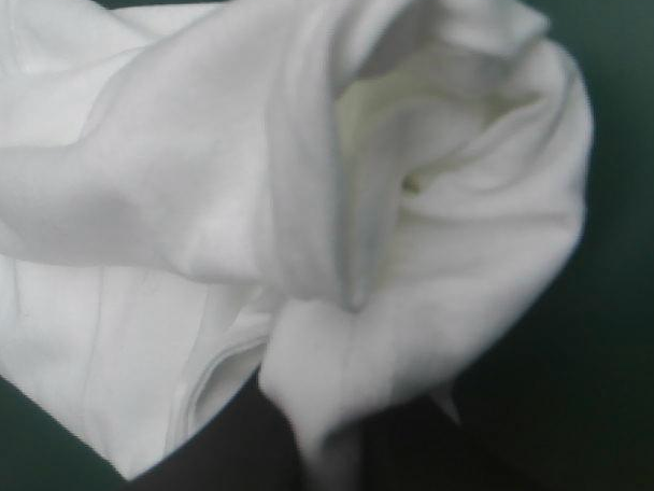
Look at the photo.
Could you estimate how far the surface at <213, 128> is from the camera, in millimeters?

105 mm

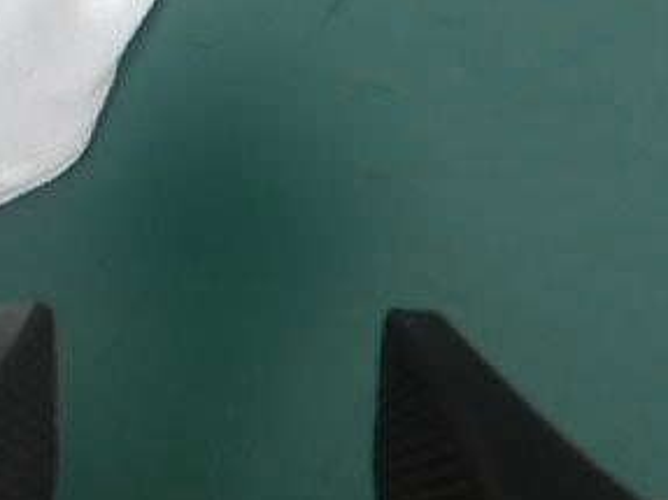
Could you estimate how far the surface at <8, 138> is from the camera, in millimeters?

264 mm

